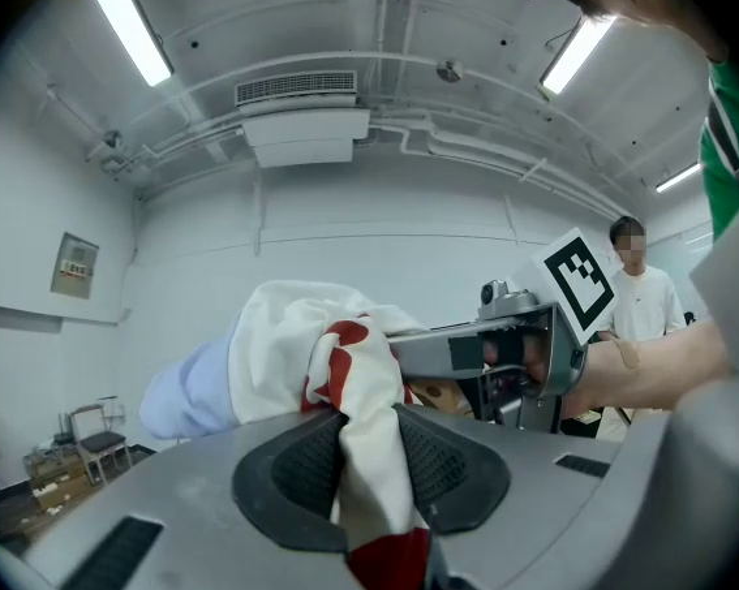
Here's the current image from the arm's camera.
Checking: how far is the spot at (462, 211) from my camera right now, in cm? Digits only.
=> 186.7
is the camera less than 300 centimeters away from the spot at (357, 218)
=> Yes.
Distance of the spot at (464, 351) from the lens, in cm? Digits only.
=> 11.8
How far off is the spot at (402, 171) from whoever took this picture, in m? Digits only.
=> 1.893
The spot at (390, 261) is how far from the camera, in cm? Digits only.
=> 167.8
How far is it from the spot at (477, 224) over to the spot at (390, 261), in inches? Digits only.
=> 41.2
